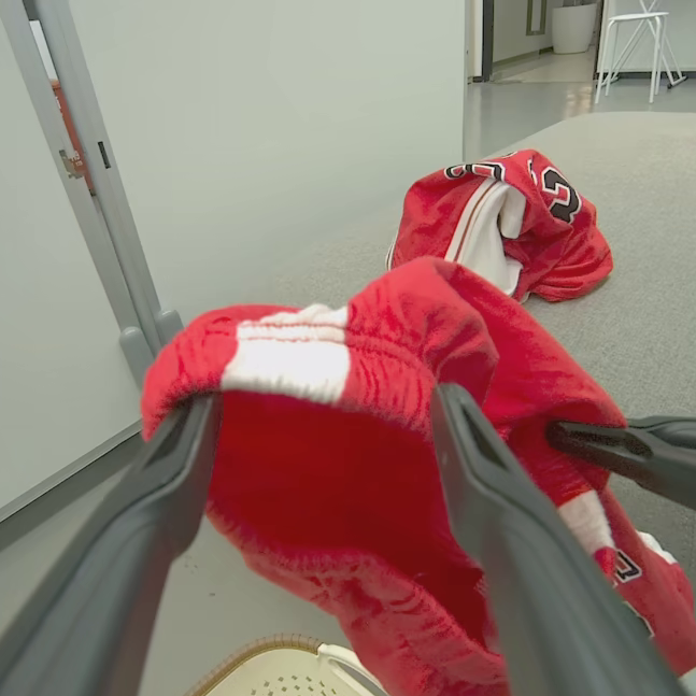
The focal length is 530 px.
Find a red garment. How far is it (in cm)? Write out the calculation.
Position in the image: (498, 218)
Endpoints: (406, 195), (608, 246)
Apparent span = √((608 - 406)² + (246 - 195)²) = 208 px
Physical span ≈ 18.7 cm
Distance from the camera = focal length · physical span / apparent span = 530 · 18.7 / 208 = 47.6 cm
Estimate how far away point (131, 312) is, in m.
0.809
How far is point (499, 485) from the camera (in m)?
0.079
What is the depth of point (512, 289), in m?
0.446
